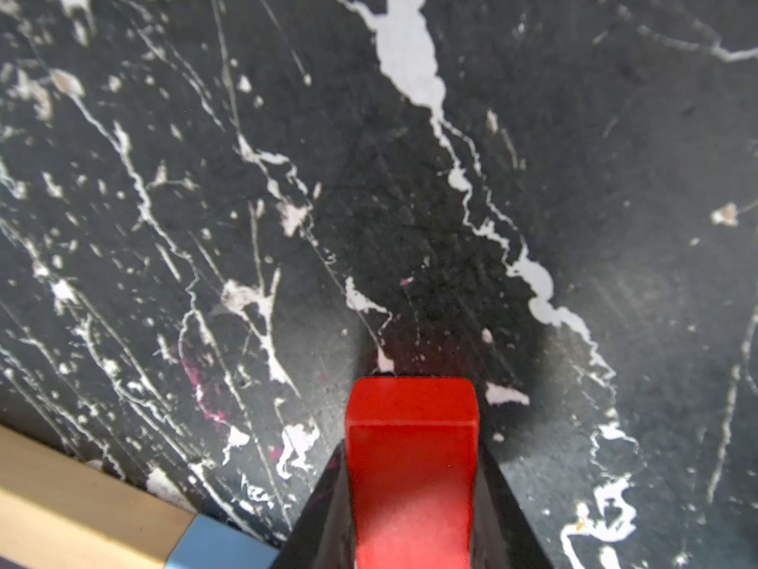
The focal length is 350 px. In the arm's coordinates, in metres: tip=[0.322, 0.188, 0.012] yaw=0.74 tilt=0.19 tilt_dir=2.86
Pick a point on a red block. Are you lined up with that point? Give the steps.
Red block: at (410, 417)
Spot straight below the gripper: (420, 460)
Gap right in the picture ≈ 0.000 m
Gap up in the picture ≈ 0.025 m
Picture right, in the arm's axes = (cos(yaw), sin(yaw)) = (cos(0.74), sin(0.74)) = (0.738, 0.674)
Picture up, in the arm's axes = (-sin(yaw), cos(yaw)) = (-0.674, 0.738)
Move = gap right · picture right + gap up · picture up = 0.000 · (0.738, 0.674) + 0.025 · (-0.674, 0.738) = (-0.017, 0.018) m
New position = tip + move = (0.322, 0.188) + (-0.017, 0.018) = (0.305, 0.206) m
Distance to move = √((-0.017)² + 0.018²) = 0.025 m
Lined up (within 0.02 m)? 0.025 ≥ 0.02, so no
